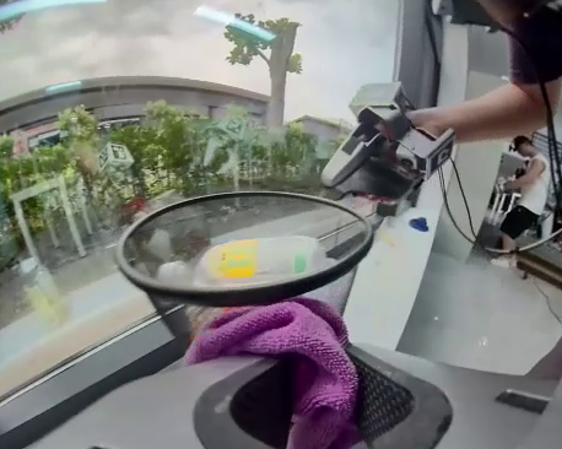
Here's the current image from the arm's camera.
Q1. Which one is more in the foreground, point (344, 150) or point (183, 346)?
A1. Point (344, 150) is nearer the lens.

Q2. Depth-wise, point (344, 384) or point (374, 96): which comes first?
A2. Point (344, 384) is in front.

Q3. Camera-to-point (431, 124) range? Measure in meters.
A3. The depth is 0.189 m.

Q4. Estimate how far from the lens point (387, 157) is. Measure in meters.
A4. Approximately 0.229 m.

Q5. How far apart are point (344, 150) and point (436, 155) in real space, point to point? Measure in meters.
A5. Just about 0.118 m.

